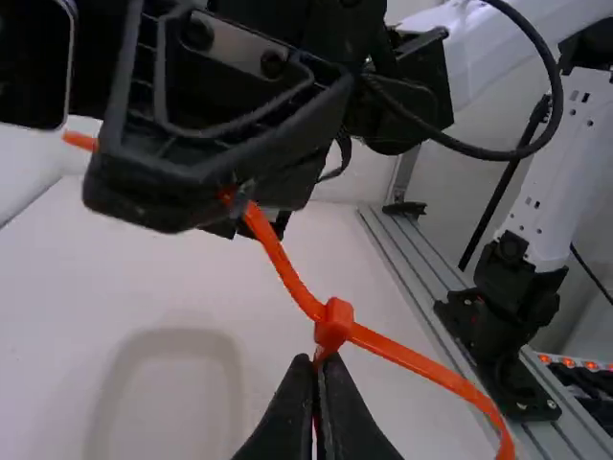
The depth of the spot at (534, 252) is 388 mm.
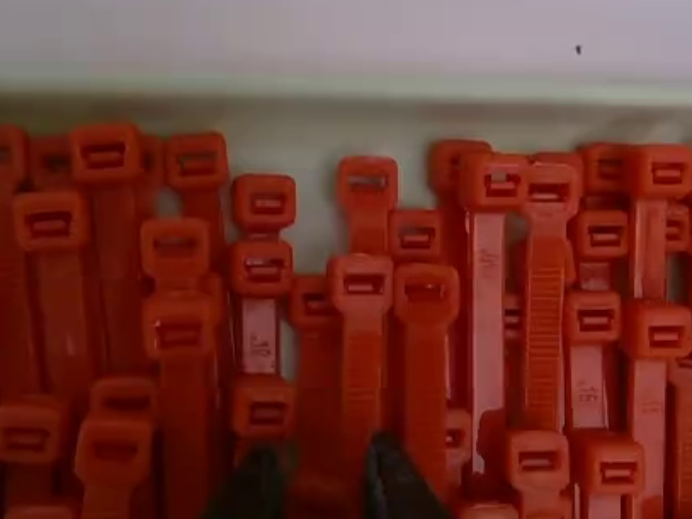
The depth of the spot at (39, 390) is 91 mm.
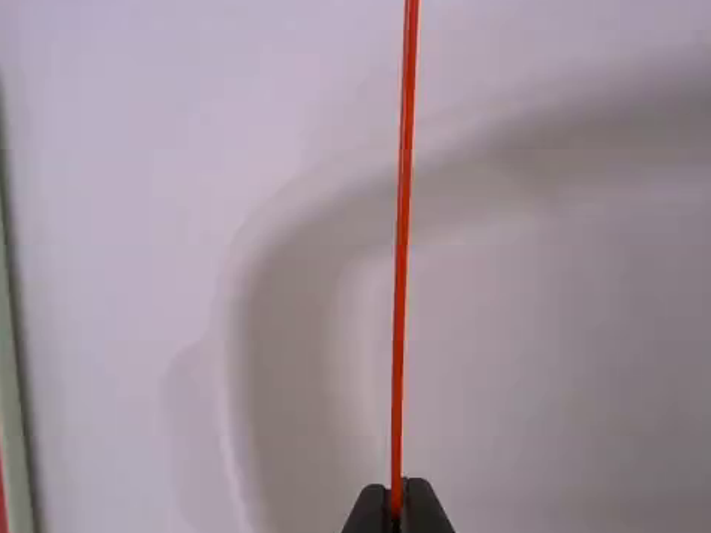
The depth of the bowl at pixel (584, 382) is 162 mm.
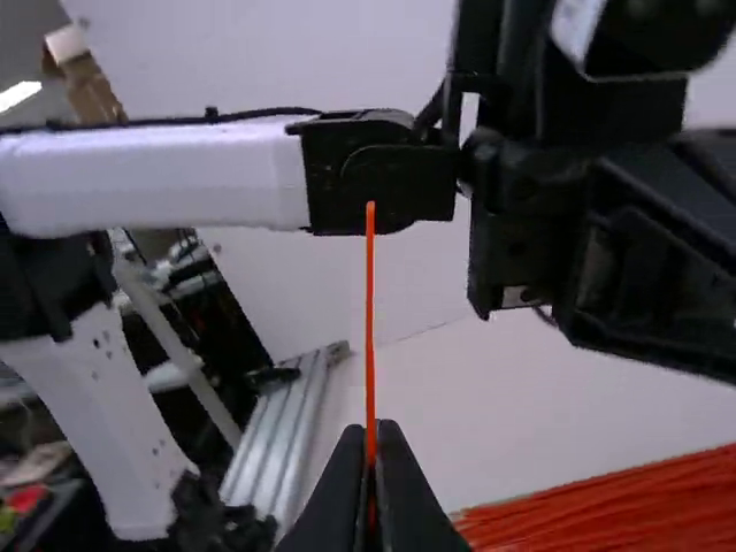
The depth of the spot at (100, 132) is 253 mm.
